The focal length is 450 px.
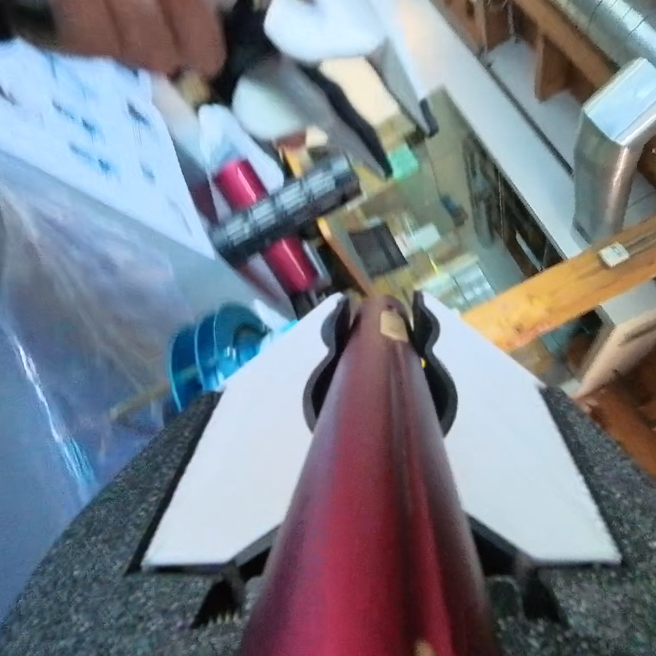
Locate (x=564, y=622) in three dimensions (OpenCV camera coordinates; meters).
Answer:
(0.030, 0.037, 0.051)

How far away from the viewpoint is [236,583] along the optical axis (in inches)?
2.51

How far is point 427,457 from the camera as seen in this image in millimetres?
63

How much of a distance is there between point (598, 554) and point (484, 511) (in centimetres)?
1.6

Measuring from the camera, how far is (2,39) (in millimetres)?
171

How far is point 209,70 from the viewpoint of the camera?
0.20m

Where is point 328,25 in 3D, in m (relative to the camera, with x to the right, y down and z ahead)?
(0.003, -0.117, 0.182)

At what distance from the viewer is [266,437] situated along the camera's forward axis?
8.4cm

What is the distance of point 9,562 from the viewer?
0.18m

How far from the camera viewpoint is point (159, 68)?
7.76 inches

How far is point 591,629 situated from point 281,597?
0.123 feet

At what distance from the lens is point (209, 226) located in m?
0.56

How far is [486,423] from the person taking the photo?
0.266 ft

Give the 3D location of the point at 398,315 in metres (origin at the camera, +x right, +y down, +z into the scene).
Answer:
(0.021, -0.003, 0.123)
